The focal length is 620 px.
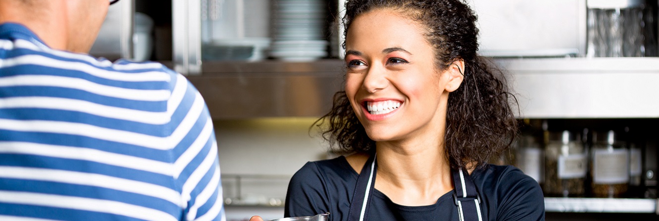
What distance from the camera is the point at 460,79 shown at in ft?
3.93

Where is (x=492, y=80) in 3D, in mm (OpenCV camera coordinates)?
(343, -64, 1315)

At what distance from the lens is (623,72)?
5.78 ft

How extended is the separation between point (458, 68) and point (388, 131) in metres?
0.22

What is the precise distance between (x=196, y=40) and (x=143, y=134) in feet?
4.45

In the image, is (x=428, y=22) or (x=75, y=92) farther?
(x=428, y=22)

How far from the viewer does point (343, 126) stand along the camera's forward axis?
55.0 inches

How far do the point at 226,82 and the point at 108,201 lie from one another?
135 cm

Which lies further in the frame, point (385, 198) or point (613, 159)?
point (613, 159)

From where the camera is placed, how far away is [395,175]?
3.86 ft

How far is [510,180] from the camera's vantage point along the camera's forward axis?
114 centimetres

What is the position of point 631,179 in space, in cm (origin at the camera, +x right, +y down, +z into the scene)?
(95, 22, 198)

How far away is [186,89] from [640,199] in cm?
167

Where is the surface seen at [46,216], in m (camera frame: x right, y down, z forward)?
(-0.23, 0.08, 0.49)

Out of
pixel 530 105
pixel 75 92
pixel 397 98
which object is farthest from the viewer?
pixel 530 105

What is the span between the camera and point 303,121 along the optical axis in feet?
7.39

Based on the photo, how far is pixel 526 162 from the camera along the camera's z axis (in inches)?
77.4

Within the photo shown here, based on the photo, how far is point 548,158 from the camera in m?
1.97

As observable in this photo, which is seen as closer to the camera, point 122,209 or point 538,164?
point 122,209

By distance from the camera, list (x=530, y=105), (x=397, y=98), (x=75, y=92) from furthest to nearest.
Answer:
(x=530, y=105)
(x=397, y=98)
(x=75, y=92)

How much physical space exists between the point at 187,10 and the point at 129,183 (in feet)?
4.51

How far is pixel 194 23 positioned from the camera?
1.81 metres

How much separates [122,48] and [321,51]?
23.1 inches
